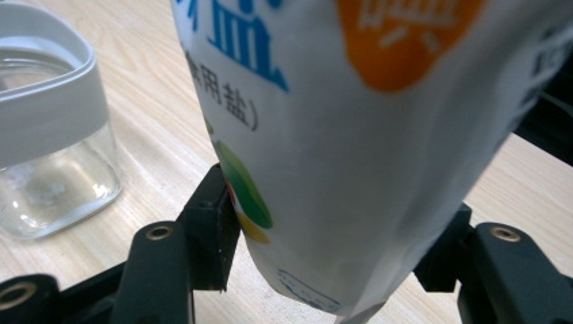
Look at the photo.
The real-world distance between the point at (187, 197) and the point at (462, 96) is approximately 20.8 centimeters.
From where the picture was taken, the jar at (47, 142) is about 13.3 centimeters away.
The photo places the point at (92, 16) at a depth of 34.2 centimeters.
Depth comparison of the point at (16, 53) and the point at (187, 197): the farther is the point at (187, 197).
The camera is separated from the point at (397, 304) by 20.8 centimeters.
